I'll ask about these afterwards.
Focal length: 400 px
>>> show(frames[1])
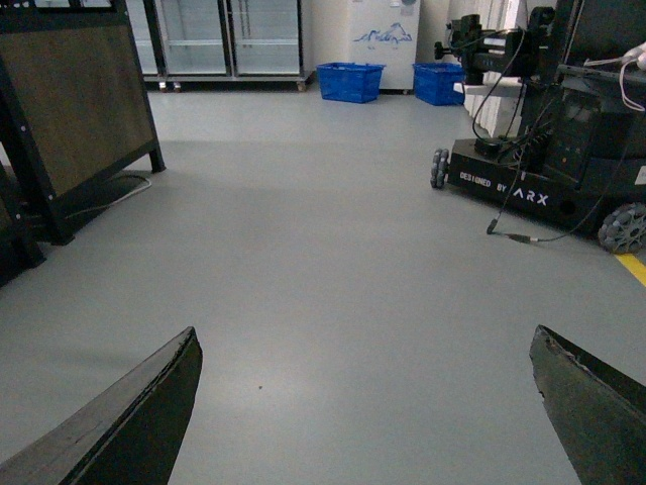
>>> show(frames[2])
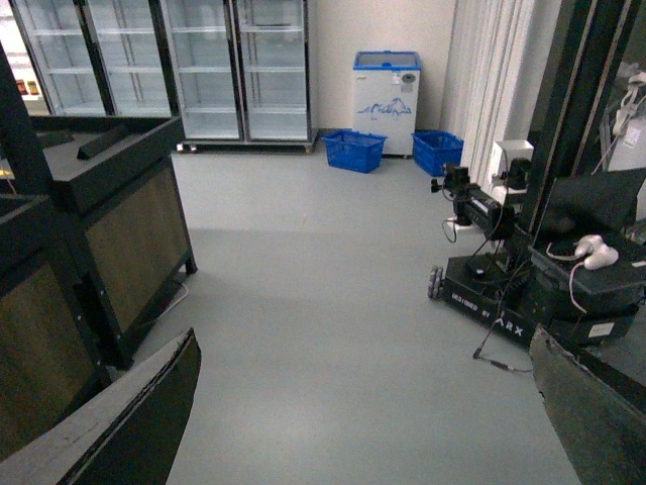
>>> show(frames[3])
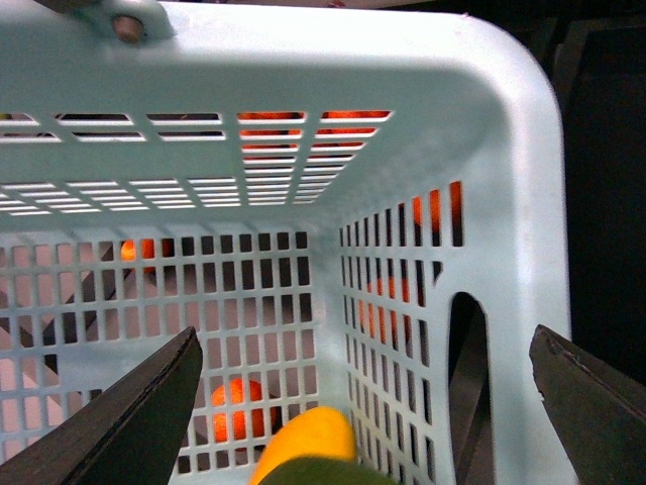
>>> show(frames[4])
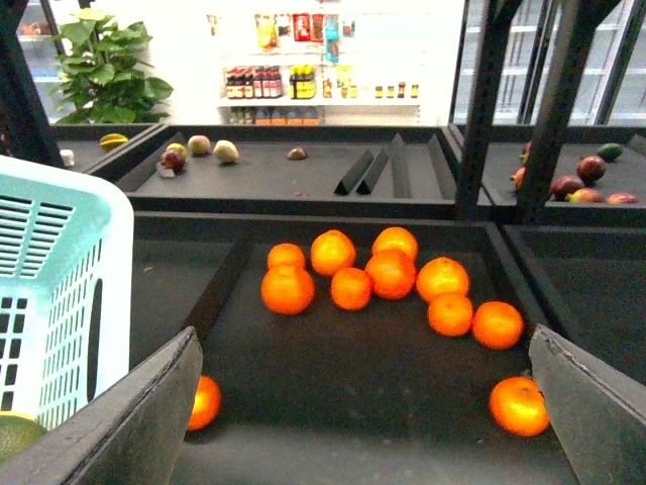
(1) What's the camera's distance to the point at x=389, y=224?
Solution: 89.4 cm
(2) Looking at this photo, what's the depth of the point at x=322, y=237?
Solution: 85.3 cm
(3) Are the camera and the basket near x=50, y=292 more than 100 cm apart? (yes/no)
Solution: no
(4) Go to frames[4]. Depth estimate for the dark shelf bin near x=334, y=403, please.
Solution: 59.0 cm
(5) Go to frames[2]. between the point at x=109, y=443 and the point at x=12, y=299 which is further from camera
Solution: the point at x=12, y=299
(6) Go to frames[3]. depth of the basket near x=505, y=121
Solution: 12.8 cm
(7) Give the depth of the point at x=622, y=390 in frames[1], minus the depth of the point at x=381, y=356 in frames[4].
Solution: -58.8 cm
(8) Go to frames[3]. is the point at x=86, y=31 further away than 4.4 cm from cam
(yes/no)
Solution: yes
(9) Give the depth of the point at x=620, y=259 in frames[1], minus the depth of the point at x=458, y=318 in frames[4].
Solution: 50.8 cm
